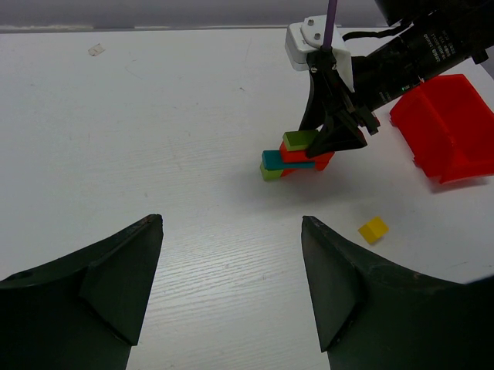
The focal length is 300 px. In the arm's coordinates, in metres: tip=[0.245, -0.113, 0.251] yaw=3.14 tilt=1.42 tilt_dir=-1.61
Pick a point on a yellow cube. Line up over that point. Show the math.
Yellow cube: at (374, 229)
Going straight down, the gripper lands at: (199, 305)
Offset right in the picture ≈ 0.231 m
Offset up in the picture ≈ 0.101 m
Picture right, in the arm's axes = (cos(yaw), sin(yaw)) = (cos(3.14), sin(3.14)) = (-1.000, 0.002)
Picture up, in the arm's axes = (-sin(yaw), cos(yaw)) = (-0.002, -1.000)
Move = offset right × picture right + offset up × picture up = 0.231 × (-1.000, 0.002) + 0.101 × (-0.002, -1.000) = (-0.231, -0.101) m
Target = tip + move = (0.245, -0.113) + (-0.231, -0.101) = (0.014, -0.214) m
Distance to move = √((-0.231)² + (-0.101)²) = 0.252 m
Lined up to begin with (within 0.02 m)? 0.252 ≥ 0.02, so no
